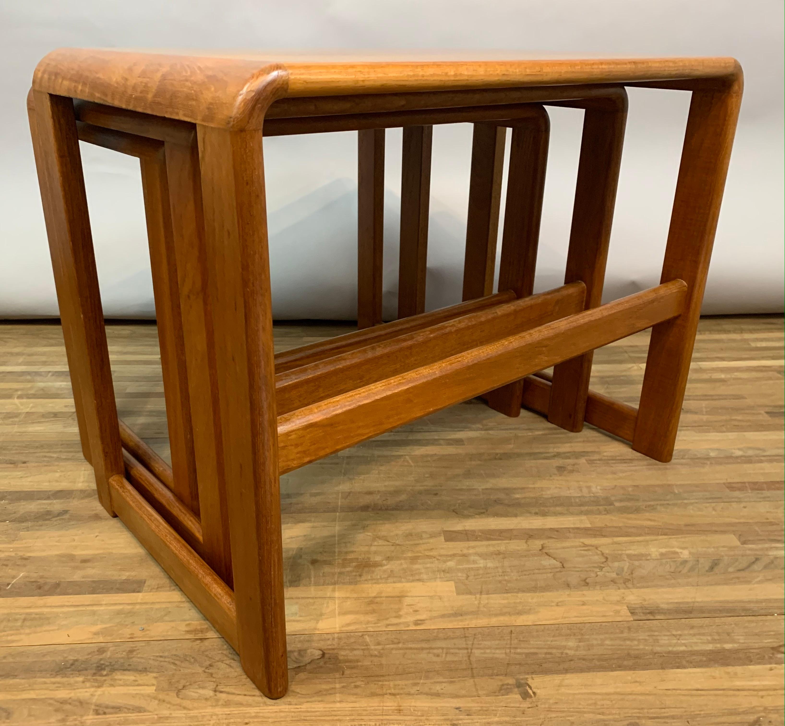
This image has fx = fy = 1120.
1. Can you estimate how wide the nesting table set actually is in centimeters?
59.3 cm
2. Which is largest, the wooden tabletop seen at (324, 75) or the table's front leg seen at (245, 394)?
the wooden tabletop
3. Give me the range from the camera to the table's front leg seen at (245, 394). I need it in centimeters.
85.2 cm
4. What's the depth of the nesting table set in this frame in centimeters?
109.7 cm
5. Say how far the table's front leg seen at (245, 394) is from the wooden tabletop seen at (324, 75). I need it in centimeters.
24.4 cm
